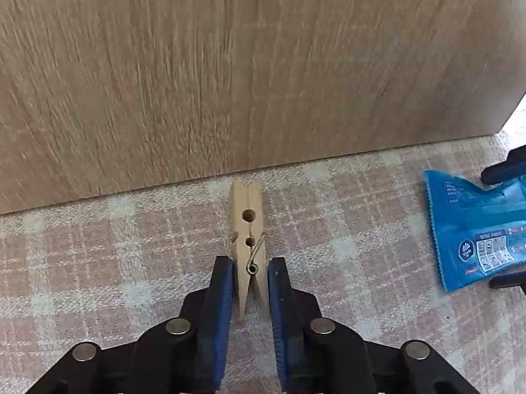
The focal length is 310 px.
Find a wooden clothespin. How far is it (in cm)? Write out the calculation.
Pixel: (246, 199)
Endpoints: (232, 250), (264, 247)
Apparent size = √((264 − 232)² + (250 − 247)²) = 32 px
Real size ≈ 1.2 cm
Depth = focal length × real size ÷ apparent size = 310 × 1.2 ÷ 32 = 11.6 cm
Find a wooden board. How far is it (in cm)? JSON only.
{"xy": [73, 22], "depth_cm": 6.6}
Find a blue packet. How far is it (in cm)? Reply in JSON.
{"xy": [484, 230], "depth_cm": 14.5}
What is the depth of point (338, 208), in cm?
14.4
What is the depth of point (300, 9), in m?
0.08
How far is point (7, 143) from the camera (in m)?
0.09
